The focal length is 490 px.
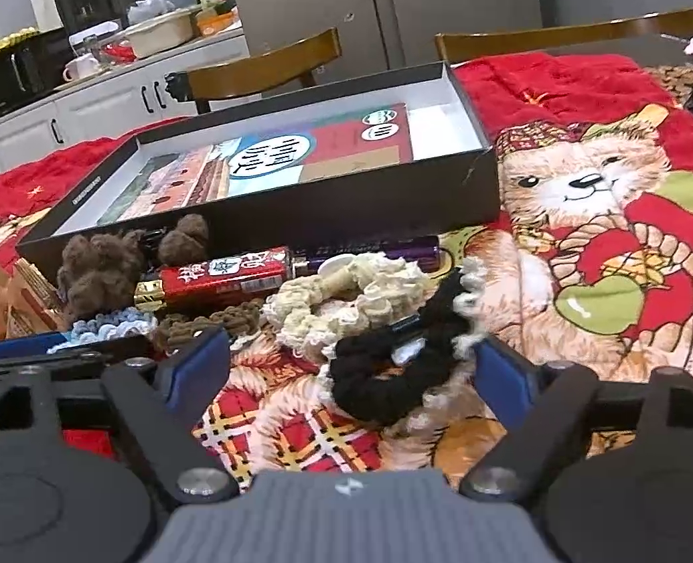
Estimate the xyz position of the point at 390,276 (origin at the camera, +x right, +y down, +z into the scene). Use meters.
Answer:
(0.019, -0.002, 0.219)

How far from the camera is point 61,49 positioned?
6.038 ft

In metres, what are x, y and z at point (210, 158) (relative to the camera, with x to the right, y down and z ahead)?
(-0.127, -0.113, 0.444)

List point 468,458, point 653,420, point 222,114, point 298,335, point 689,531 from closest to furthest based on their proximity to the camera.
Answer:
1. point 689,531
2. point 653,420
3. point 468,458
4. point 298,335
5. point 222,114

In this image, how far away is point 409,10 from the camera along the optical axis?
4.351ft

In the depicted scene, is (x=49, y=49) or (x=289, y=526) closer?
(x=289, y=526)

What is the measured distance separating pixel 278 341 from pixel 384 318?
0.048 m

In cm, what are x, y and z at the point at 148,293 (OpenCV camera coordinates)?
(-10.0, 0.8, 23.8)

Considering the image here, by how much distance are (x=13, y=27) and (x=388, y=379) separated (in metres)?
2.719

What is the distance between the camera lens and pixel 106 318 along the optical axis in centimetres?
24.0

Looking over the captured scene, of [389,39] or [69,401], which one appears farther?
[389,39]

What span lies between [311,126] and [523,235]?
261 millimetres

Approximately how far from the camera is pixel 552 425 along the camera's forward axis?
0.072m

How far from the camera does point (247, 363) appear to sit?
214mm

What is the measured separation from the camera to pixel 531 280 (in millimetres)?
218

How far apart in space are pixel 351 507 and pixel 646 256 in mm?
206

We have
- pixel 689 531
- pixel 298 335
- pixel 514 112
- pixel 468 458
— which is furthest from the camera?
pixel 514 112

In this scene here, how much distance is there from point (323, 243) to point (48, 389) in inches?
8.08

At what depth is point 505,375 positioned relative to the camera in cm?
11.0

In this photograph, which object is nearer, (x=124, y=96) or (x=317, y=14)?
(x=317, y=14)

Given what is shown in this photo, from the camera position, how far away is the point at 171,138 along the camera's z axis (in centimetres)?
47.4

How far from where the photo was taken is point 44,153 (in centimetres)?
186.1

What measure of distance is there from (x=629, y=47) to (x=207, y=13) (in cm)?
170.0
